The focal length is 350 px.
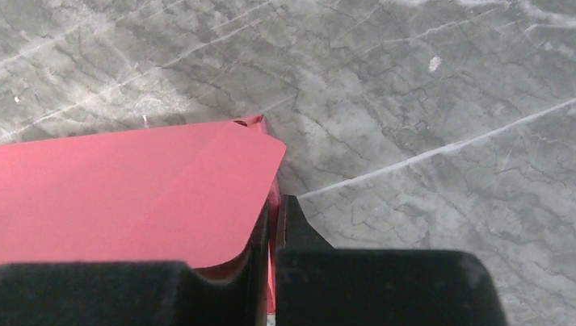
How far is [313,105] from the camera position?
144 mm

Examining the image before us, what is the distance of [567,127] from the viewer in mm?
132

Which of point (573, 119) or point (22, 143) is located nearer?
point (573, 119)

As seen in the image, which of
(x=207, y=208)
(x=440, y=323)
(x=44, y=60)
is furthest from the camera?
(x=44, y=60)

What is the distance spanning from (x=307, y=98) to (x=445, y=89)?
54 millimetres

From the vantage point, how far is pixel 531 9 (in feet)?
0.401

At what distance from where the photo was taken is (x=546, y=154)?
136mm

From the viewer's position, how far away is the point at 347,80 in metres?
0.139

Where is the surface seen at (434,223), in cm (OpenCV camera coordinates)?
(6.4, 2.7, 15.2)

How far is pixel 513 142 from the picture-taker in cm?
13.7

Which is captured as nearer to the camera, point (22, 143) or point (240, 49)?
point (240, 49)

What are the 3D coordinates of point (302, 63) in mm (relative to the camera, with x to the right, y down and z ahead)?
(6, -40, 140)

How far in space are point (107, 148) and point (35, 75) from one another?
0.055 metres

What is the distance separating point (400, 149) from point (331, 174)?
0.030 meters

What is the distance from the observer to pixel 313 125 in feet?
0.480

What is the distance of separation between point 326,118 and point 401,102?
0.030 m

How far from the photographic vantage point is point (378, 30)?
132mm

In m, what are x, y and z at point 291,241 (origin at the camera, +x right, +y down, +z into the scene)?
(0.001, 0.020, 0.091)

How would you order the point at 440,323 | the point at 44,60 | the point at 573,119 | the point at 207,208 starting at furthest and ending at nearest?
the point at 44,60 > the point at 573,119 > the point at 207,208 > the point at 440,323

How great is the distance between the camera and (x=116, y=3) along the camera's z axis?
0.143m

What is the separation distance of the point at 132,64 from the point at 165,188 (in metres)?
0.071

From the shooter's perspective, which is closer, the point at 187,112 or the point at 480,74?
the point at 480,74

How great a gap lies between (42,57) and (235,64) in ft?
0.290
